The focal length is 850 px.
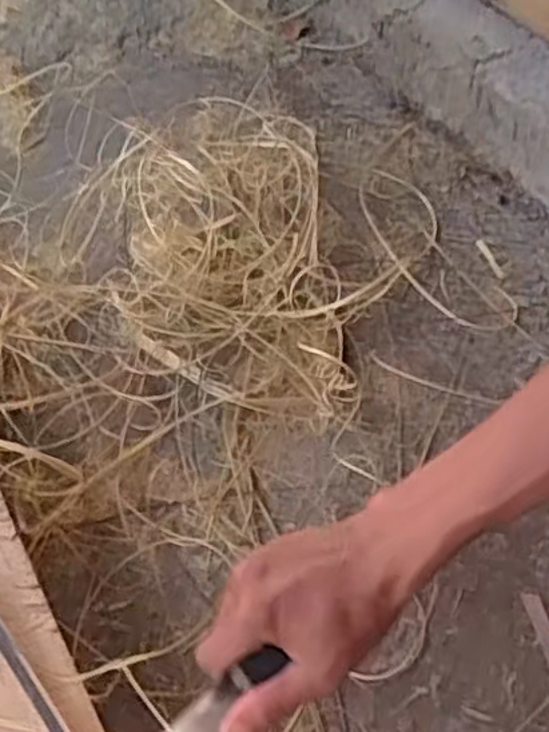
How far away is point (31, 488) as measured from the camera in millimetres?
641

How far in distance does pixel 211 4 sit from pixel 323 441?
646 millimetres

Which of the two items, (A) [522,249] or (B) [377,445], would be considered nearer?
(B) [377,445]

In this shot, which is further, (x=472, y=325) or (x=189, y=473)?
(x=472, y=325)

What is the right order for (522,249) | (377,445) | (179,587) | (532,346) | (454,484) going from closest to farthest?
(454,484)
(179,587)
(377,445)
(532,346)
(522,249)

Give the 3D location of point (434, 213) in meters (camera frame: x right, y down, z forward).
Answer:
(0.163, -0.158, 0.876)

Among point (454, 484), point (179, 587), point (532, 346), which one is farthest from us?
point (532, 346)

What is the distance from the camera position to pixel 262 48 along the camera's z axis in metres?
1.04

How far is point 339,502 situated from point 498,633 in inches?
5.70

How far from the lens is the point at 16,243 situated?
0.80 meters

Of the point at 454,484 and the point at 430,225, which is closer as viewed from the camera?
the point at 454,484

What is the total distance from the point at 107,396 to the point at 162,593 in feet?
0.56

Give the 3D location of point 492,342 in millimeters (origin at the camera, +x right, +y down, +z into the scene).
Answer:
(194, -22, 774)

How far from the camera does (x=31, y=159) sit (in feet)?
2.99

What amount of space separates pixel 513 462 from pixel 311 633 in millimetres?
141

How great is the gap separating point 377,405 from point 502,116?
14.72 inches

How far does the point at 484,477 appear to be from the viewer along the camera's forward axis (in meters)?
0.44

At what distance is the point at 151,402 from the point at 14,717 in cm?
27.8

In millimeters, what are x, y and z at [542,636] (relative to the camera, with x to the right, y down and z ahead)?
(185, 186, 611)

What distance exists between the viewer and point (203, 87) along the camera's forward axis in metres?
1.01

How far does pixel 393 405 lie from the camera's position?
732 mm

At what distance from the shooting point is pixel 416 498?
0.47 metres

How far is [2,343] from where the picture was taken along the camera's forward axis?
0.69 meters
